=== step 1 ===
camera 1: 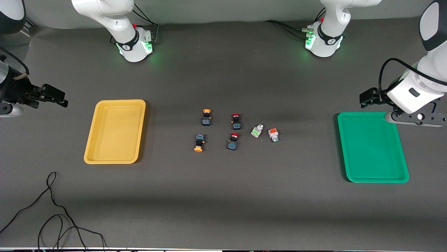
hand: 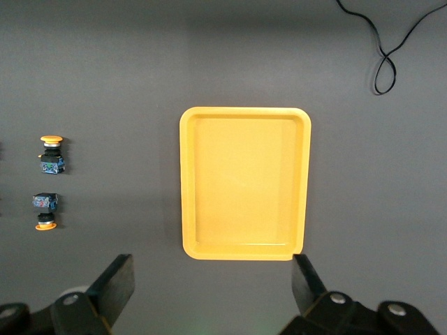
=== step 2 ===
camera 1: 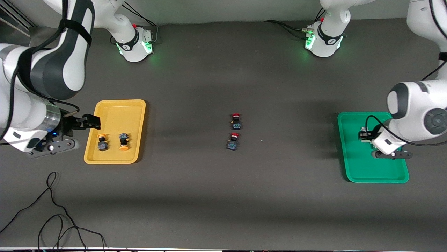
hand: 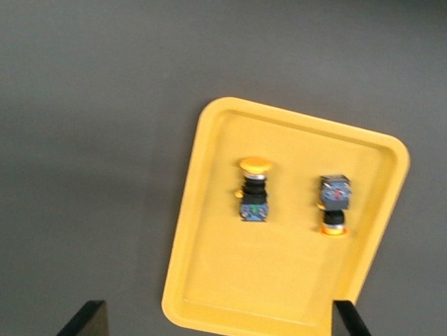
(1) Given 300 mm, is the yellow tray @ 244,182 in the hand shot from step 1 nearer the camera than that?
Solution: Nope.
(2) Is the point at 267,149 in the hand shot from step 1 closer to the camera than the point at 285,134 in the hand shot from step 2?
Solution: Nope.
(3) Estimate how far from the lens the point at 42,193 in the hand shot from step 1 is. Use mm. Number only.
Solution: 609
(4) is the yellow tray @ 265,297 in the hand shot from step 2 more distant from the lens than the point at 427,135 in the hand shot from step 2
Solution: Yep.
